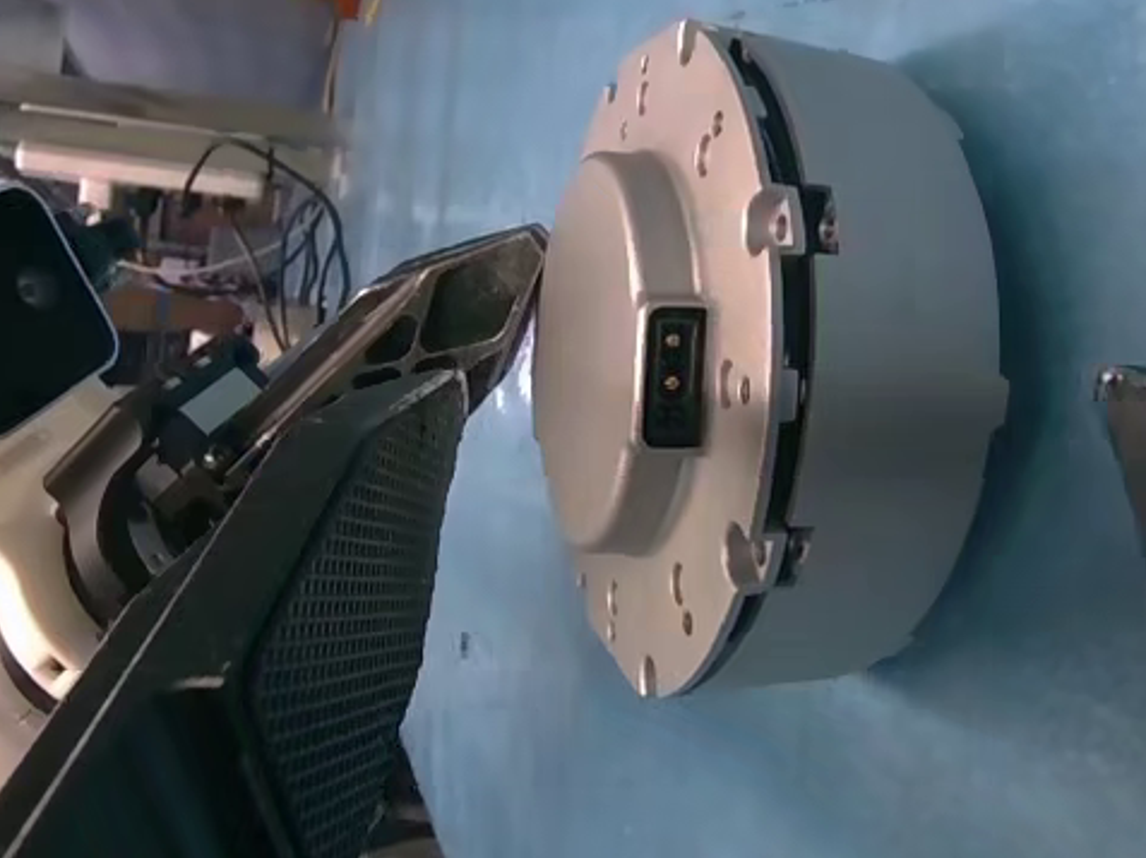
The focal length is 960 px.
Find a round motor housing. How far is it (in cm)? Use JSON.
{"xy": [772, 392], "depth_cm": 10.1}
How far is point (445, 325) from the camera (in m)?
0.183
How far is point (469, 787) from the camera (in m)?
0.343
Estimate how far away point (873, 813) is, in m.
0.142
